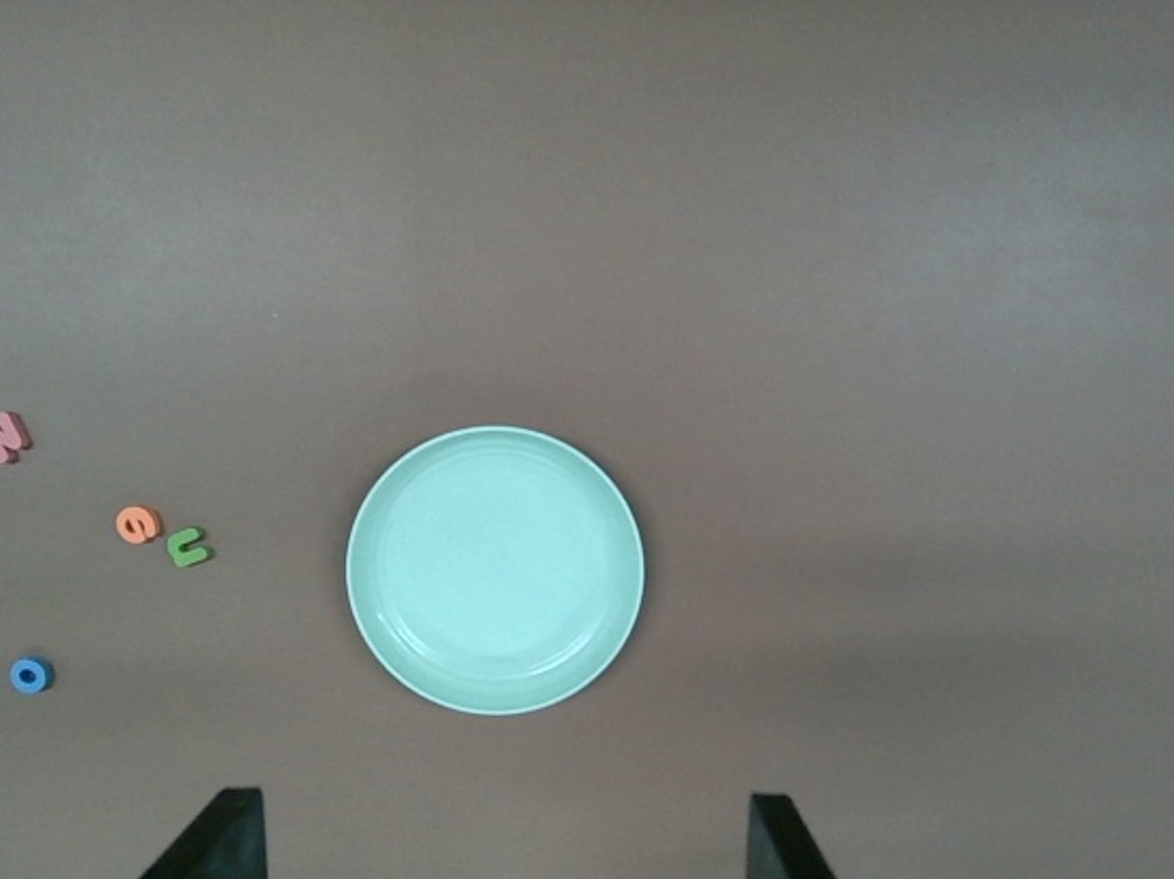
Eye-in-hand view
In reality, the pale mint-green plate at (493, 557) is 198 mm wide.
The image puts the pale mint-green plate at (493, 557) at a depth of 566 mm.
